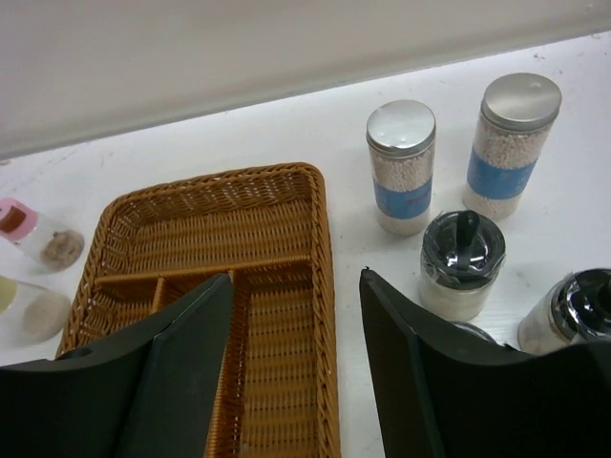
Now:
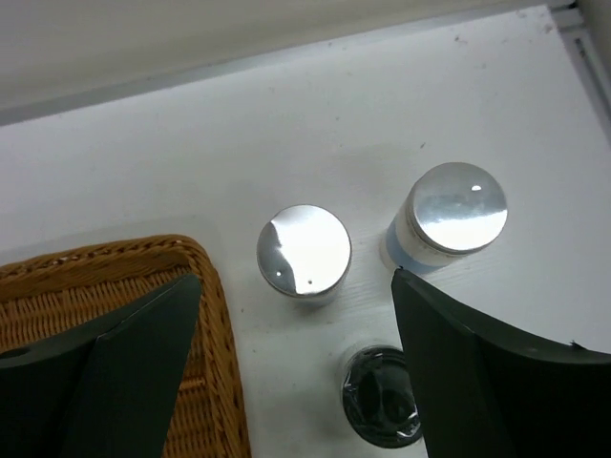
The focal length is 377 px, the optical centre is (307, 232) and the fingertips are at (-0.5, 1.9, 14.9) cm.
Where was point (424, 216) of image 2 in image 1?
[494, 104]
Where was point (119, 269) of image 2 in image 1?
[252, 195]
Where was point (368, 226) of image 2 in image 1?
[452, 181]
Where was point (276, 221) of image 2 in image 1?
[381, 110]
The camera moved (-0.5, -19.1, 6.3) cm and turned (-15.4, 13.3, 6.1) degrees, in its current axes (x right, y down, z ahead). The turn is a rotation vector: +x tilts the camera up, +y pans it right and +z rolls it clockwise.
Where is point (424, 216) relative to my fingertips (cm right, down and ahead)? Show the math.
Same point in image 1: (494, 104)
Lens distortion: small
Corrected for the turn = (494, 104) rotated by (15.4, -13.3, -6.1) degrees = (392, -23)
Shift in y = -23 - 216 = -239 px
Pixels from centre = -23 - 232 = -255 px
Depth = (focal length * move down - pixels from centre * move ahead) / shift = (377 * (-19.1) - (-255) * 6.3) / (-239) = (-7200.7 - (-1606.5)) / (-239) = -5594.2 / (-239) = 23.4 cm
Right of the camera = (x - centre x) * depth / focal length = (424 - 307) * 23.4 / 377 = 7.3 cm
Down from the camera = (y - centre y) * depth / focal length = (216 - 232) * 23.4 / 377 = -1.0 cm
Offset = (right, down, depth) - fingertips = (7.3, -1.0, 23.4) - (-0.5, 1.9, 14.9) = (7.8, -2.9, 8.5) cm
Between the fingers? no
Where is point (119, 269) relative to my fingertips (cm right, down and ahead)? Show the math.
Same point in image 1: (252, 195)
Lens distortion: small
Corrected for the turn = (252, 195) rotated by (15.4, -13.3, -6.1) degrees = (140, 93)
Shift in y = 93 - 269 = -176 px
Pixels from centre = 93 - 232 = -139 px
Depth = (focal length * move down - pixels from centre * move ahead) / shift = (377 * (-19.1) - (-139) * 6.3) / (-176) = (-7200.7 - (-875.7)) / (-176) = -6325 / (-176) = 35.9 cm
Right of the camera = (x - centre x) * depth / focal length = (119 - 307) * 35.9 / 377 = -17.9 cm
Down from the camera = (y - centre y) * depth / focal length = (269 - 232) * 35.9 / 377 = 3.5 cm
Offset = (right, down, depth) - fingertips = (-17.9, 3.5, 35.9) - (-0.5, 1.9, 14.9) = (-17.4, 1.6, 21.0) cm
Between the fingers? no
